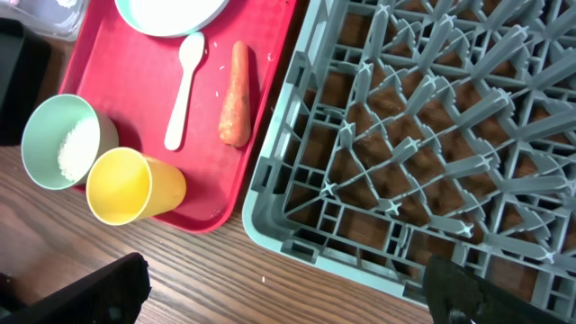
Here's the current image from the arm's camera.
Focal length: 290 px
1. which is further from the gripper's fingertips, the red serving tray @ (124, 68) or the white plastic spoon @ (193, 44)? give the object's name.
The red serving tray.
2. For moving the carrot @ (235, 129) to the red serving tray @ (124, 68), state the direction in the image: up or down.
Up.
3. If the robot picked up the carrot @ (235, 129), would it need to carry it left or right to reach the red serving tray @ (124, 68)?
Left.
